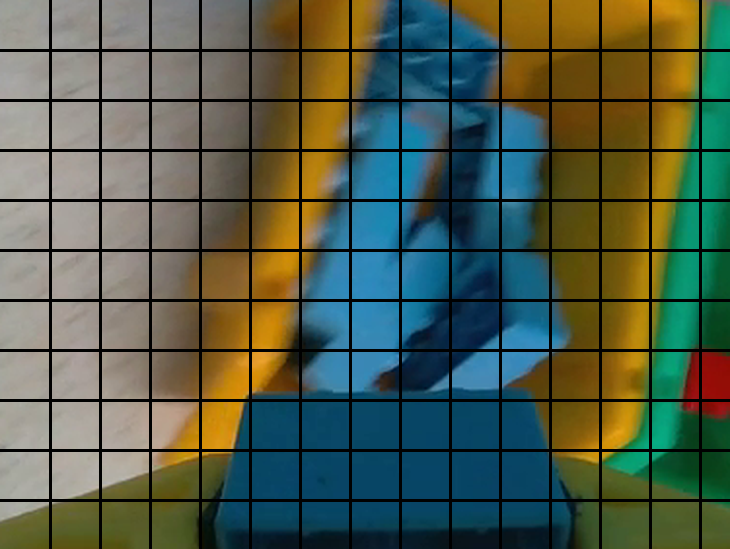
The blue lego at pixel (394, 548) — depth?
The depth is 0.074 metres.
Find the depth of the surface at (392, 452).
0.078 metres.
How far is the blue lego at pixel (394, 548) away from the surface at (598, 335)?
~0.169 metres
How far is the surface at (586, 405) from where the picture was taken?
Estimated at 0.226 metres.
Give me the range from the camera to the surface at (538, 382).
The surface at (538, 382) sits about 0.246 metres away.
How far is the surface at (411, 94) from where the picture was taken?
0.246 metres.
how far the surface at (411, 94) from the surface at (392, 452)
My estimate is 0.185 metres.
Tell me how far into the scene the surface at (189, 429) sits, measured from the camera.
Its depth is about 0.194 metres.
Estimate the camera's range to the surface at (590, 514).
The depth is 0.074 metres.
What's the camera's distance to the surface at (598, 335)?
Approximately 0.229 metres.
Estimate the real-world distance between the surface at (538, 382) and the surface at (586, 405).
I get 0.022 metres.
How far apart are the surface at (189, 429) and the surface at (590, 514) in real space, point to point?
Roughly 0.137 metres.
